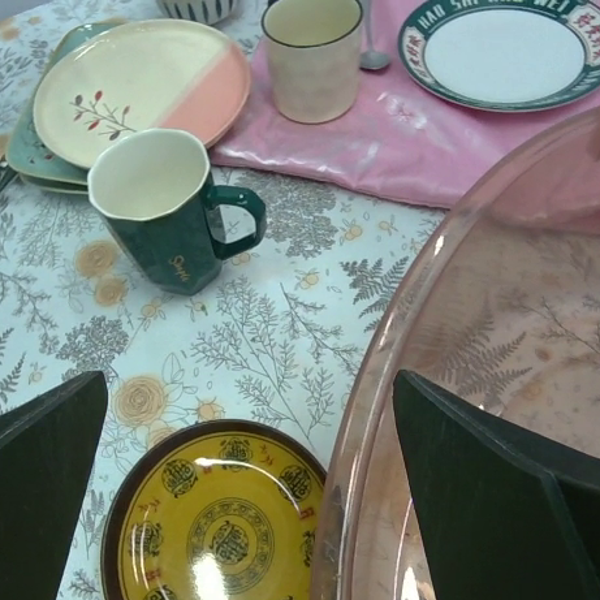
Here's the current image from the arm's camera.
Question: Counting pixel columns from the left edge, does the mug seen at (152, 189) come before the middle column?
Answer: yes

Question: To spot the mug seen at (152, 189) near the beginning of an edge-to-edge sweep of the photo, should the sweep begin at the right or left edge?
Answer: left

